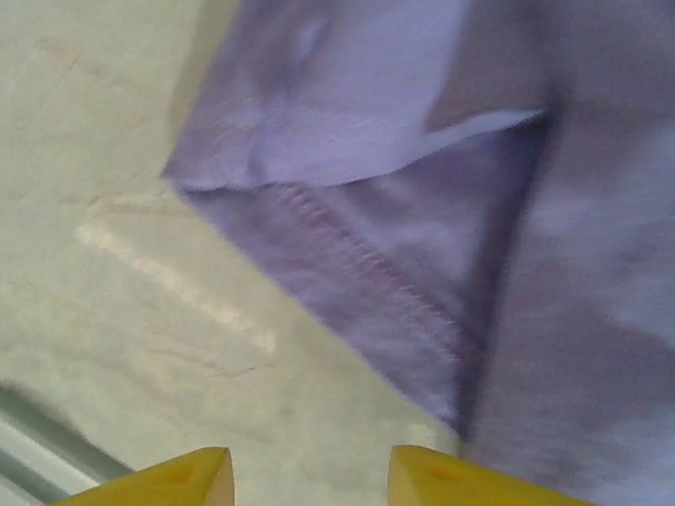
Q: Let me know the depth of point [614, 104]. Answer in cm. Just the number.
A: 11.6
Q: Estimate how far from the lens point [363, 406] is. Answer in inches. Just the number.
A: 5.2
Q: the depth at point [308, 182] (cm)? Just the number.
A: 12.7
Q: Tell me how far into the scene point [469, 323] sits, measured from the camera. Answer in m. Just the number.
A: 0.127
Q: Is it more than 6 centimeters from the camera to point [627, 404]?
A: Yes.
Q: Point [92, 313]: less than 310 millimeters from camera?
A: Yes.
